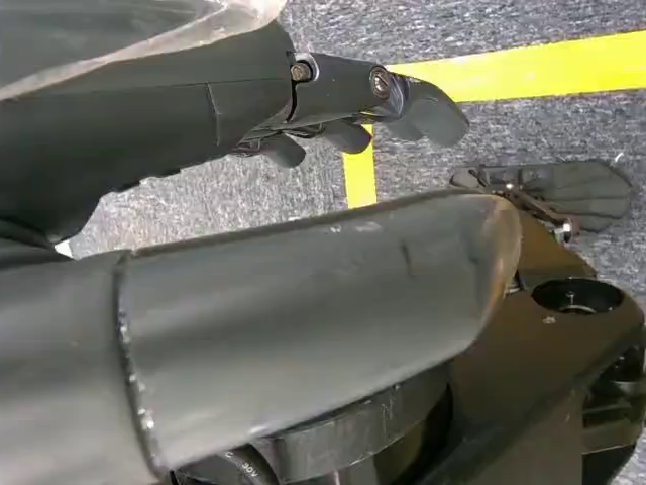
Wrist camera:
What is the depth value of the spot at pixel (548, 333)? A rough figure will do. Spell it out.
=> eight inches
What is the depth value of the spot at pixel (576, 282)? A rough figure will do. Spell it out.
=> nine inches
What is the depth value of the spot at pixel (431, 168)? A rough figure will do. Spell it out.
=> twenty-three inches
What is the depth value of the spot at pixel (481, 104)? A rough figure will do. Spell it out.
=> twenty-one inches
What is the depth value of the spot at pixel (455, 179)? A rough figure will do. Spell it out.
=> twenty-three inches
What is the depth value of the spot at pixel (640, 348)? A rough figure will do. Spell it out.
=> seven inches
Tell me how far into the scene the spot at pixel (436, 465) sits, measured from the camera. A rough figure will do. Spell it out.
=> five inches
